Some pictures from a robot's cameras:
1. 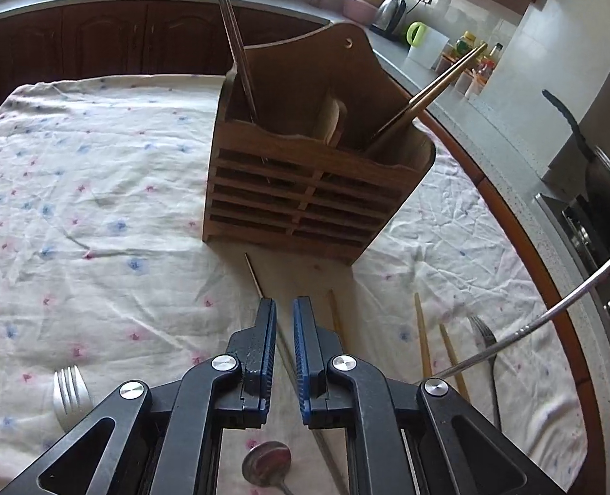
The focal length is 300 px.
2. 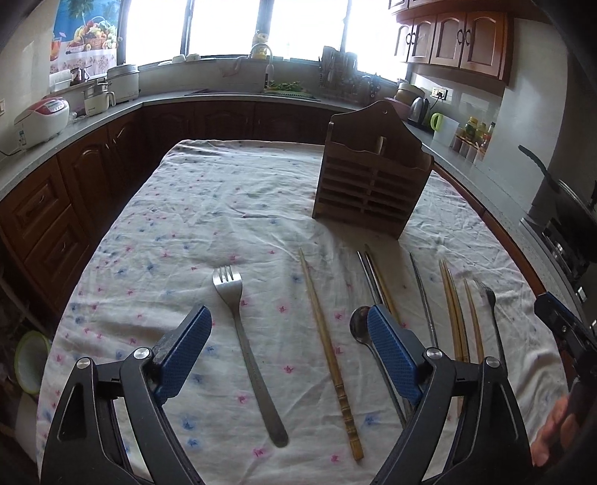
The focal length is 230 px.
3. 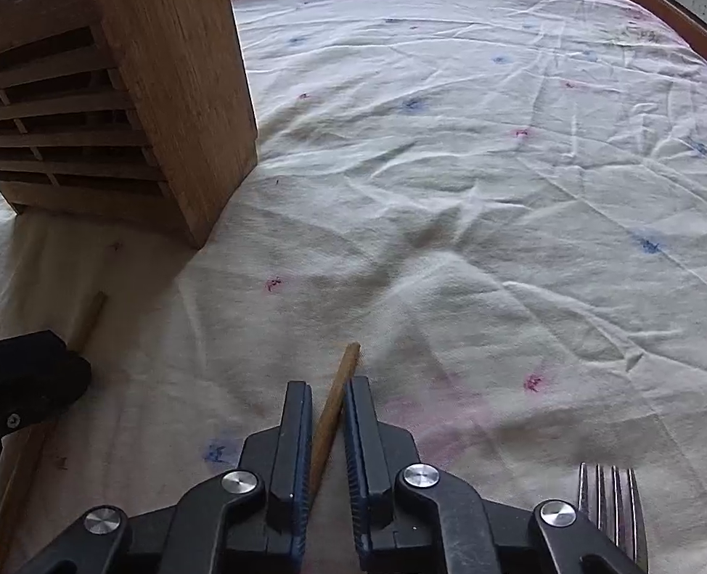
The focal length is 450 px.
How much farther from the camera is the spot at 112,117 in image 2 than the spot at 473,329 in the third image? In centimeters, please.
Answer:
63.1 centimeters
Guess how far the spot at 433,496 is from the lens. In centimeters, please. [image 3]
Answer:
7.4 centimeters
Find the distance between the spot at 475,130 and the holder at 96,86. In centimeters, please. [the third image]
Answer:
16.5 centimeters
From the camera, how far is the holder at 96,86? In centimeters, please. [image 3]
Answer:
11.5 centimeters
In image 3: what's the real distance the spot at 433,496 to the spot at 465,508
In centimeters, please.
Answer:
0.6 centimeters
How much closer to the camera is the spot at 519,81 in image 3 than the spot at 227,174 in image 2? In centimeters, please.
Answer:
18.2 centimeters
